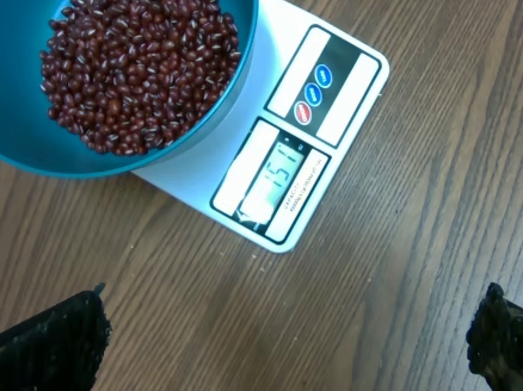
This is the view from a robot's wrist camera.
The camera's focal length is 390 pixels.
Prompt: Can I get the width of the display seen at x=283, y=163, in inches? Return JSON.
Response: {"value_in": 0.8}

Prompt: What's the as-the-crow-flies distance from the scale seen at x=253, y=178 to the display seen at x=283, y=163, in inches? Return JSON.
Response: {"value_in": 0.9}

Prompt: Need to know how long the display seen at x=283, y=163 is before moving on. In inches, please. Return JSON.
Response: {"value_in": 2.1}

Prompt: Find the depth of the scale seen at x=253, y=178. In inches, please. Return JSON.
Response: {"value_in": 10.0}

